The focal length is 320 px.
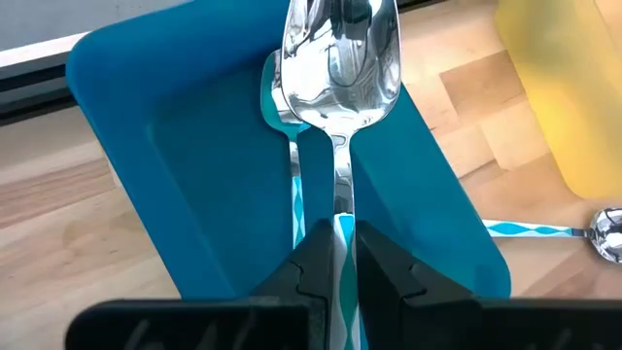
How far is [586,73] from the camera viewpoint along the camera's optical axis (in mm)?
200

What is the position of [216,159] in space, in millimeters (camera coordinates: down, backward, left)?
(-10, -183, 57)

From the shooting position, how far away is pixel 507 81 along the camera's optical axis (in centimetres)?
24.2

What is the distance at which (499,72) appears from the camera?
0.242 meters

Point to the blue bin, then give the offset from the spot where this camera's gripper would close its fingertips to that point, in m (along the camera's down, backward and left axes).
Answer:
(185, 146), offset (-0.037, -0.071, 0.084)

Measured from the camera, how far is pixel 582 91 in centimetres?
20.6

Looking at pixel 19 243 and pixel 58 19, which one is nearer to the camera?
pixel 19 243

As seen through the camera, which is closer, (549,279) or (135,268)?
(135,268)

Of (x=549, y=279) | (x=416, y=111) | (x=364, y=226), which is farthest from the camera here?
(x=549, y=279)

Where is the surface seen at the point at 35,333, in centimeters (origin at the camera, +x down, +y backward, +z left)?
(7.7, -15.5, 13.8)

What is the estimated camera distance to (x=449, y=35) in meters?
0.237

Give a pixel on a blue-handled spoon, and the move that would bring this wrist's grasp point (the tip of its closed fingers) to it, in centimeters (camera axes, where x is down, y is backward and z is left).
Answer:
[339, 58], offset (-6.0, 0.1, 0.1)

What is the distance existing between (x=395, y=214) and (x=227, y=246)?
103mm

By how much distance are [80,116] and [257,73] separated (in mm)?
102

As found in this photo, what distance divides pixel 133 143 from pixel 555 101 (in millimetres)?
273

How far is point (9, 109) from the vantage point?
157mm

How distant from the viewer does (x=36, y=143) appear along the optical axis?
167 millimetres

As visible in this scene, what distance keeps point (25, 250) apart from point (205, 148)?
0.338 feet

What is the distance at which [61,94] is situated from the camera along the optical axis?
6.39 inches
